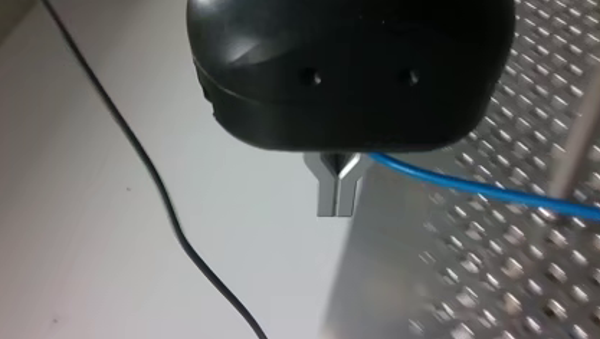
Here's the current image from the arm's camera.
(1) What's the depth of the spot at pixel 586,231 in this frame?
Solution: 9.1 inches
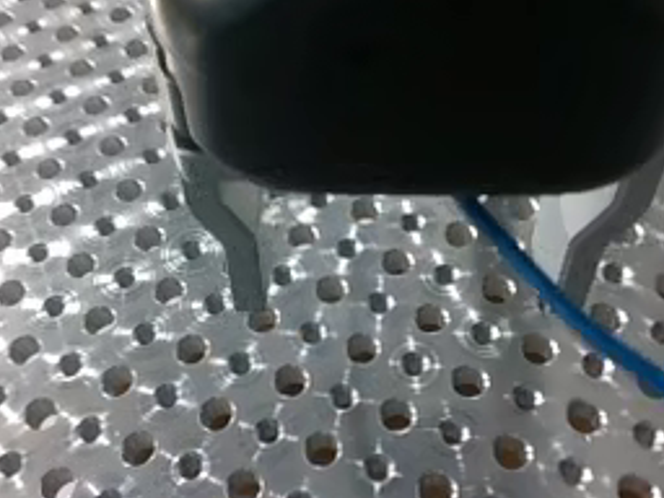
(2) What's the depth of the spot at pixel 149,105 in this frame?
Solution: 10.3 inches
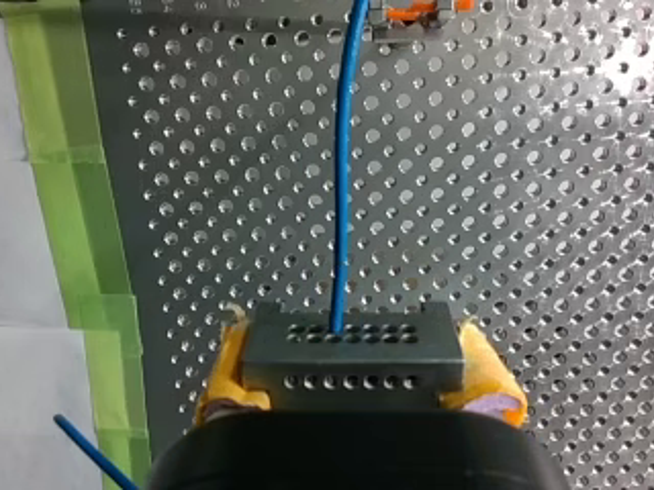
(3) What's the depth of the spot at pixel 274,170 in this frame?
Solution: 15.8 inches
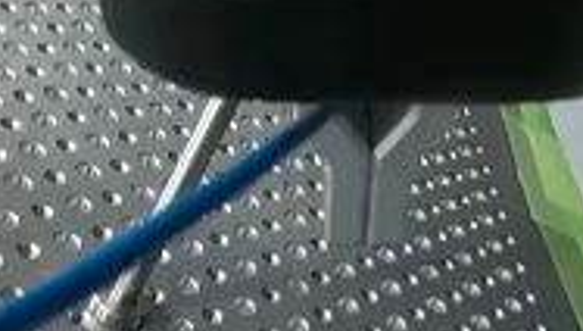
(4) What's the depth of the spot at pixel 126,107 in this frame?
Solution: 14.7 inches
